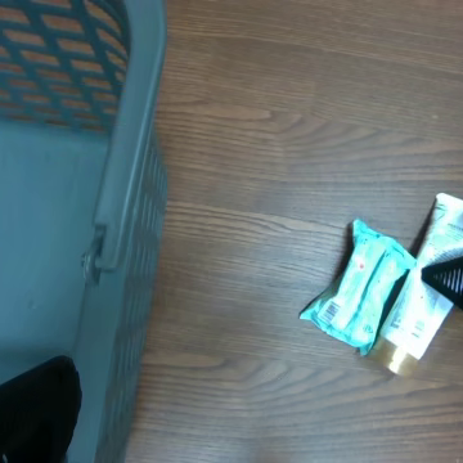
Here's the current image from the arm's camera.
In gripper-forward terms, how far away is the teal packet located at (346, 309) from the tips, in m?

Looks like 0.291 meters.

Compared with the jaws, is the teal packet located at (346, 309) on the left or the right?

Right, no doubt.

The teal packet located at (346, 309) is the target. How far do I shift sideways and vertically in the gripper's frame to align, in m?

Move 0.056 meters to the right and 0.195 meters down.

